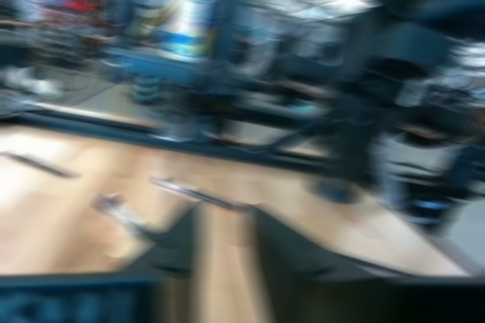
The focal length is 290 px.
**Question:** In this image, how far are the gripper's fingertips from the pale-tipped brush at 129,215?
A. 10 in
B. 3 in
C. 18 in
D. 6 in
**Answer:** A

